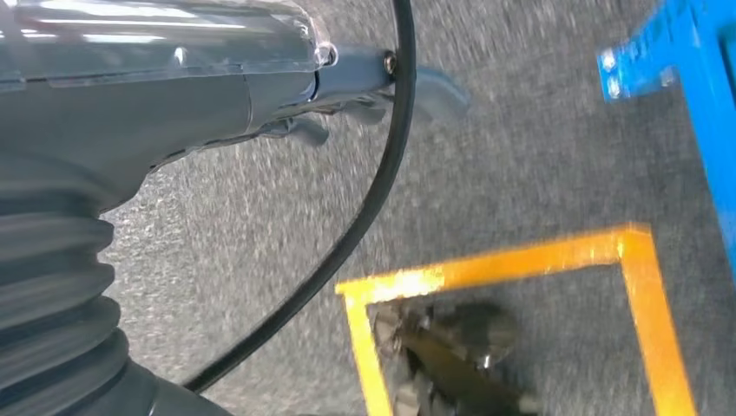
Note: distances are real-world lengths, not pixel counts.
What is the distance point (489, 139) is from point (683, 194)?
0.297 m

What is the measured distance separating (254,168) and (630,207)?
66.7cm

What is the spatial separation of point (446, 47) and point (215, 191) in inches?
21.18

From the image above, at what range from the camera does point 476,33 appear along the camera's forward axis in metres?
0.634

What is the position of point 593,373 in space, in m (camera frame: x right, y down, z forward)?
(0.374, 0.271, 0.620)

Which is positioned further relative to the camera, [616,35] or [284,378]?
[284,378]

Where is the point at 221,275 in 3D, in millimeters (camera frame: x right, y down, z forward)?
(-319, 138, 803)

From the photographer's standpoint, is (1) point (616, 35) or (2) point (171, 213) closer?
(1) point (616, 35)

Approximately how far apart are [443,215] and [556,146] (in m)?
0.220

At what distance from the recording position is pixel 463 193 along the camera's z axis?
66.8 centimetres

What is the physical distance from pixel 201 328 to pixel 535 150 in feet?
2.561

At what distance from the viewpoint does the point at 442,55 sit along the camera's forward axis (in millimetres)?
653

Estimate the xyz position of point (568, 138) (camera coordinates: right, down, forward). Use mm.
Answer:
(322, -119, 603)

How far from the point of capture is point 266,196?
2.454 ft

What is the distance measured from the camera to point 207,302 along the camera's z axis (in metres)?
0.826

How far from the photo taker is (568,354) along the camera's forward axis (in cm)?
63.1

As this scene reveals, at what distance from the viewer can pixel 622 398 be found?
0.608 meters

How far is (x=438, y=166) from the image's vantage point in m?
0.674

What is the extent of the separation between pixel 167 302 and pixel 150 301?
0.052 m

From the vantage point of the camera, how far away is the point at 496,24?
62.3cm
